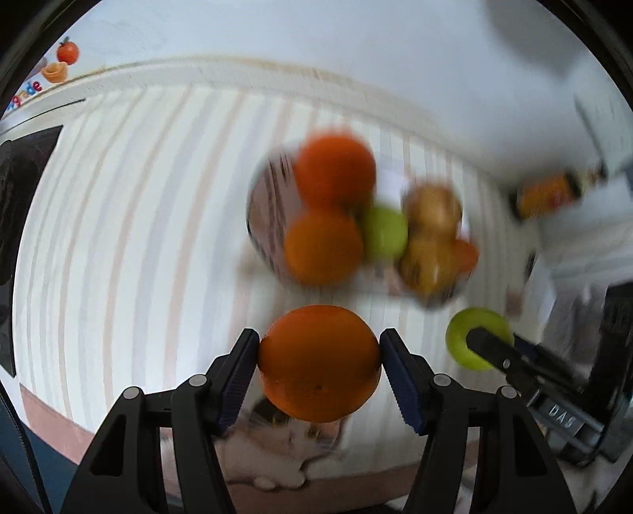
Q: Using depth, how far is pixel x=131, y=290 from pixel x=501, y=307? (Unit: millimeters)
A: about 505 mm
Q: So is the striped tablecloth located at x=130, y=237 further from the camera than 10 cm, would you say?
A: yes
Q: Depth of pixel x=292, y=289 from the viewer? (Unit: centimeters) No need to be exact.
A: about 23 cm
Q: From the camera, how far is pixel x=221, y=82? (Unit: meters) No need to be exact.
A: about 0.23 m
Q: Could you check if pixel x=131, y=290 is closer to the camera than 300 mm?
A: yes
